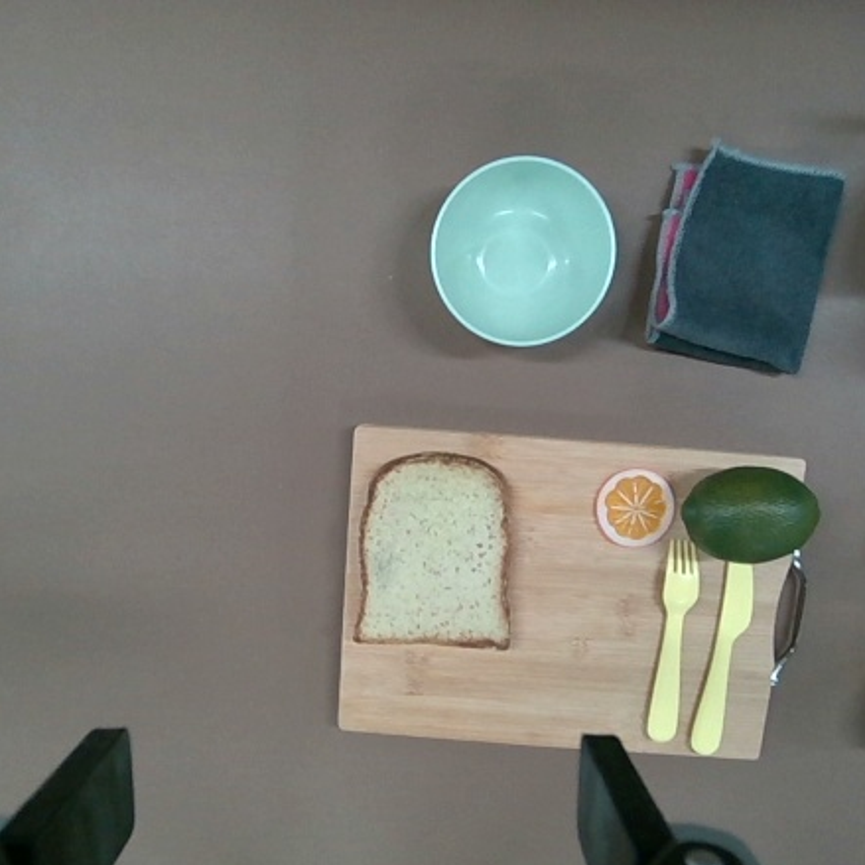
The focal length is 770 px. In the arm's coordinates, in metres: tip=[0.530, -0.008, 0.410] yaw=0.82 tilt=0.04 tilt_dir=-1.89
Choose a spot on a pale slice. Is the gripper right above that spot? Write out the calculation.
Pale slice: at (436, 513)
Where the gripper would land: (413, 485)
Gap right in the picture ≈ 0.016 m
Gap up in the picture ≈ -0.019 m
Picture right, in the arm's axes = (cos(yaw), sin(yaw)) = (cos(0.82), sin(0.82)) = (0.682, 0.731)
Picture up, in the arm's axes = (-sin(yaw), cos(yaw)) = (-0.731, 0.682)
Move = gap right * picture right + gap up * picture up = 0.016 * (0.682, 0.731) + (-0.019) * (-0.731, 0.682) = (0.025, -0.001) m
Goal = tip + move = (0.530, -0.008) + (0.025, -0.001) = (0.555, -0.009) m
Distance to move = sqrt(0.025^2 + (-0.001)^2) = 0.025 m
Lined up (within 0.02 m)? 0.025 >= 0.02, so no
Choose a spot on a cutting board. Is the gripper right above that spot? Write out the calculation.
Cutting board: at (572, 674)
Where the gripper would land: (413, 485)
Gap right in the picture ≈ 0.119 m
Gap up in the picture ≈ -0.149 m
Picture right, in the arm's axes = (cos(yaw), sin(yaw)) = (cos(0.82), sin(0.82)) = (0.682, 0.731)
Picture up, in the arm's axes = (-sin(yaw), cos(yaw)) = (-0.731, 0.682)
Move = gap right * picture right + gap up * picture up = 0.119 * (0.682, 0.731) + (-0.149) * (-0.731, 0.682) = (0.190, -0.015) m
Goal = tip + move = (0.530, -0.008) + (0.190, -0.015) = (0.720, -0.023) m
Distance to move = sqrt(0.190^2 + (-0.015)^2) = 0.191 m
Lined up (within 0.02 m)? 0.191 >= 0.02, so no
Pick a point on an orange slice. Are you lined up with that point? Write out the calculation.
Orange slice: at (633, 501)
Where the gripper would land: (413, 485)
Gap right in the picture ≈ 0.159 m
Gap up in the picture ≈ -0.014 m
Picture right, in the arm's axes = (cos(yaw), sin(yaw)) = (cos(0.82), sin(0.82)) = (0.682, 0.731)
Picture up, in the arm's axes = (-sin(yaw), cos(yaw)) = (-0.731, 0.682)
Move = gap right * picture right + gap up * picture up = 0.159 * (0.682, 0.731) + (-0.014) * (-0.731, 0.682) = (0.119, 0.107) m
Goal = tip + move = (0.530, -0.008) + (0.119, 0.107) = (0.649, 0.099) m
Distance to move = sqrt(0.119^2 + 0.107^2) = 0.160 m
Lined up (within 0.02 m)? 0.160 >= 0.02, so no
